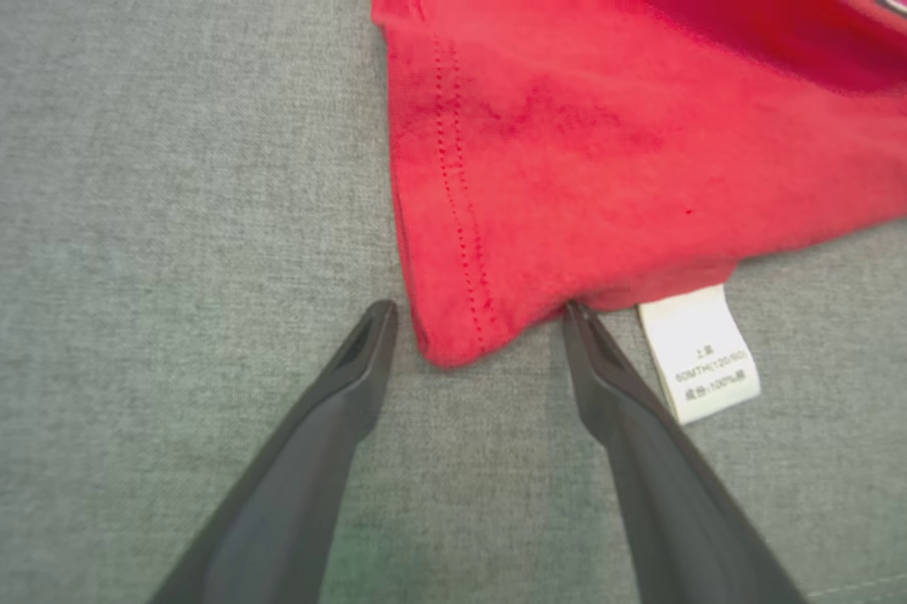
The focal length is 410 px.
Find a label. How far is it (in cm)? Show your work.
Pixel: (700, 356)
Endpoints: (683, 295), (719, 410)
Size in the image = sqrt((719 - 683)**2 + (410 - 295)**2) = 121 px
True size ~ 3.1 cm
Depth = focal length * true size / size in the image = 410 * 3.1 / 121 = 10.5 cm
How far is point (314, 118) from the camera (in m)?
0.112
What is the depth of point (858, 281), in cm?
12.2
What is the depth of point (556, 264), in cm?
10.1
